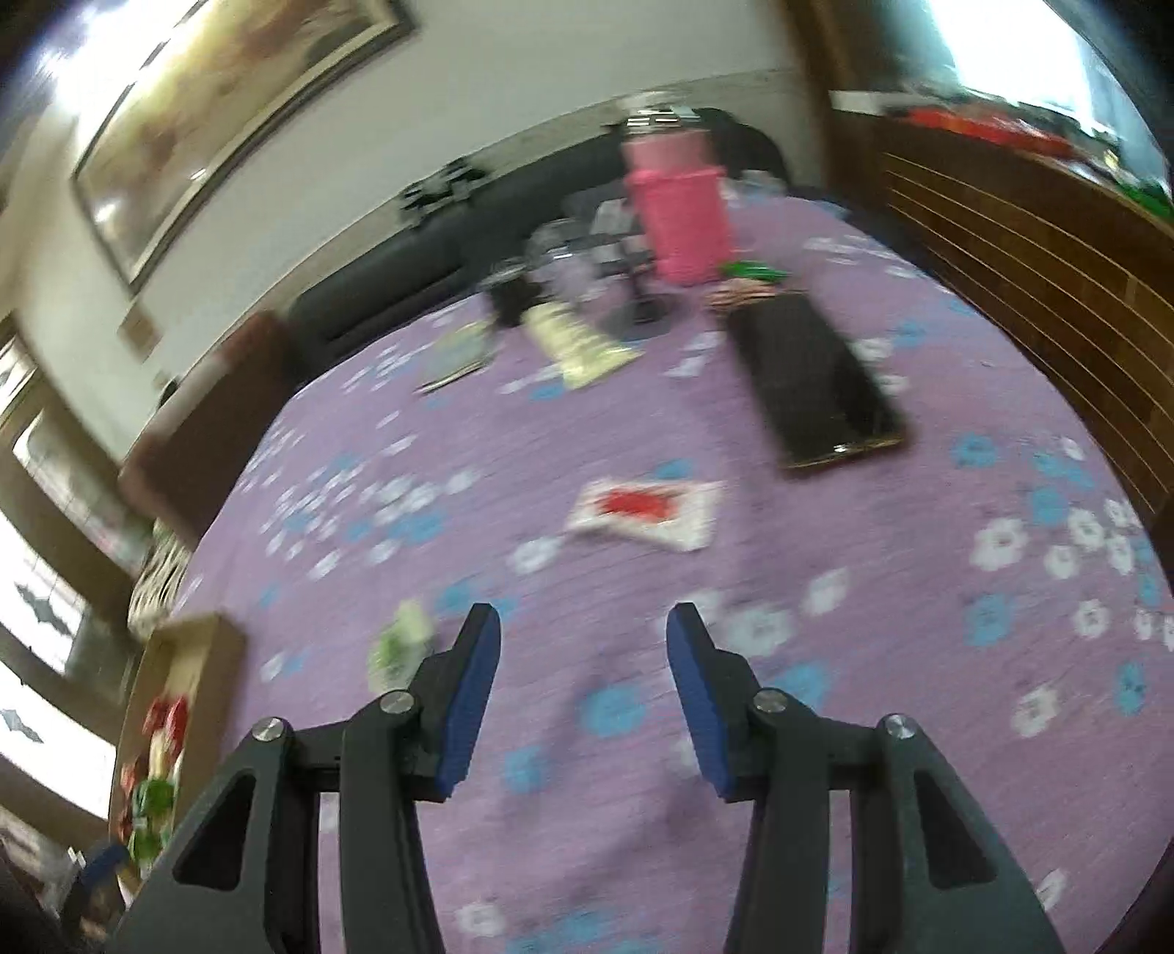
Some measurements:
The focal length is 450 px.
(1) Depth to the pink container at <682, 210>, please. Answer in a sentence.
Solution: The depth is 0.311 metres.
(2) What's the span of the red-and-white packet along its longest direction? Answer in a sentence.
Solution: I'd put the red-and-white packet at 0.075 metres.
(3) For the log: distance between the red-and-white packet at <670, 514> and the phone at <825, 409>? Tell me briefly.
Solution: Close to 0.105 metres.
